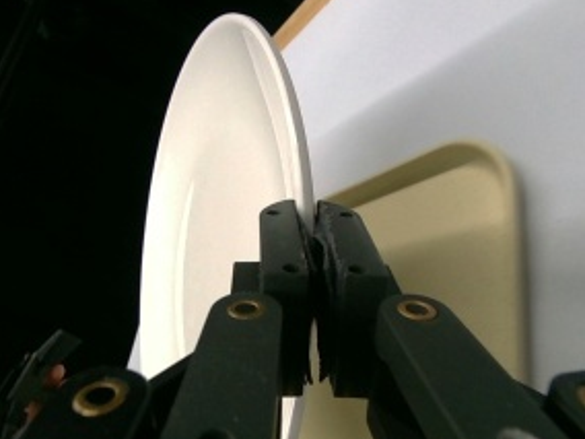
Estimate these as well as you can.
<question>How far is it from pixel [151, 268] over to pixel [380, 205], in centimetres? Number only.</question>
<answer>14</answer>
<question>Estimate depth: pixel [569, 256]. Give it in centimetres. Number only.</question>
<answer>17</answer>
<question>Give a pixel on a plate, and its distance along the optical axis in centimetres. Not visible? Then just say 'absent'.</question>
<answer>[229, 182], 21 centimeters</answer>
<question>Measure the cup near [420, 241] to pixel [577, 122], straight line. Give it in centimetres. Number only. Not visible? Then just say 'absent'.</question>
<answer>absent</answer>
